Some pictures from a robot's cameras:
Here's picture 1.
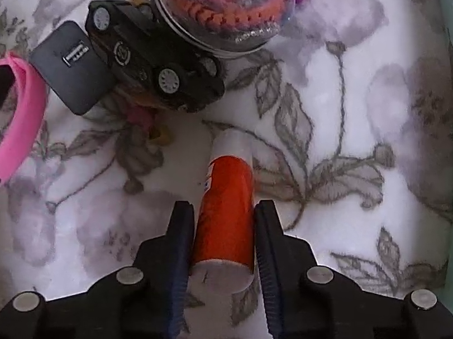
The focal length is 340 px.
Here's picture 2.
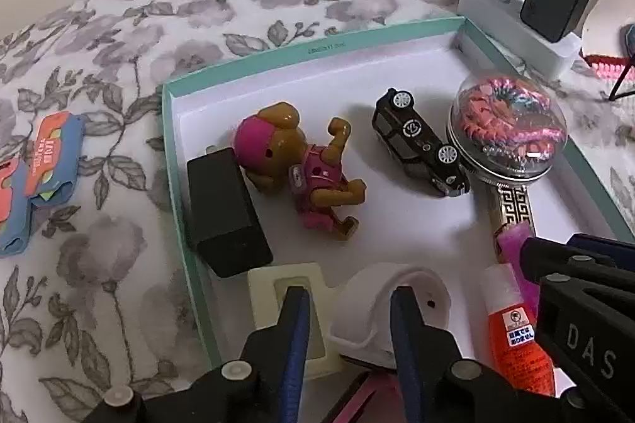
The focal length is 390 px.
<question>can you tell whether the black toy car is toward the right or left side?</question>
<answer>right</answer>
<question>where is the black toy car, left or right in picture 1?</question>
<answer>left</answer>
